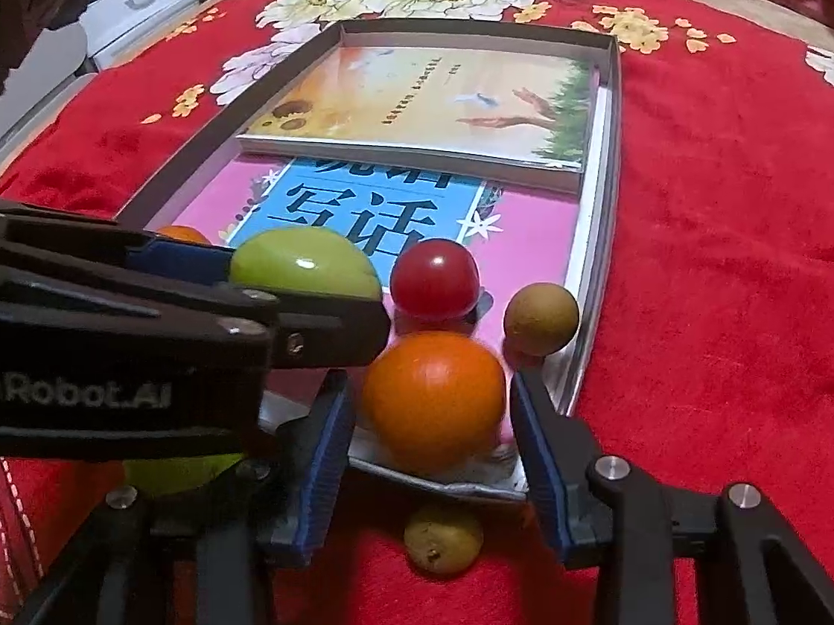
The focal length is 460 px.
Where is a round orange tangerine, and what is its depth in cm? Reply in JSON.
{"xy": [435, 395], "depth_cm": 9.9}
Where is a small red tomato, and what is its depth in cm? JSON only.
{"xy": [435, 274], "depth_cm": 15.6}
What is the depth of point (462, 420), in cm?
9.9
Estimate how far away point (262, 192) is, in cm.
23.7
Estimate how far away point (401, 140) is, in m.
0.234
